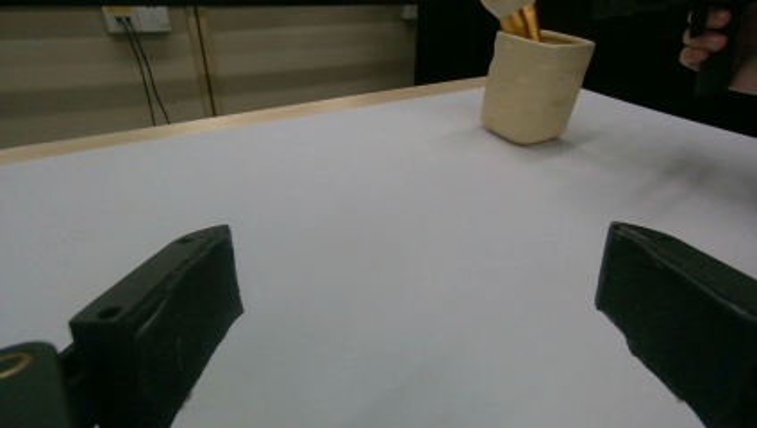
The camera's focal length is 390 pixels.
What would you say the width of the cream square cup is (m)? 0.10
